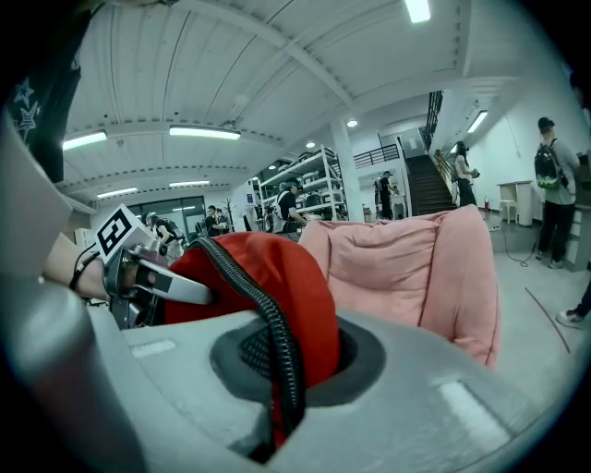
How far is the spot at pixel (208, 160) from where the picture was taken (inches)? Close to 127.2 in.
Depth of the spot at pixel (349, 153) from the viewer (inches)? I'd estimate 88.5 in.
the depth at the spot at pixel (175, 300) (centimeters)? I'd estimate 11.9 cm.
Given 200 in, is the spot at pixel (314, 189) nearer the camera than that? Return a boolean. true
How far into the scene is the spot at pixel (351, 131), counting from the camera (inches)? Depth: 223.0 in.
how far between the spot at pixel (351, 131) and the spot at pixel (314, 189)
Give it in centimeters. Looks like 544.1 cm.
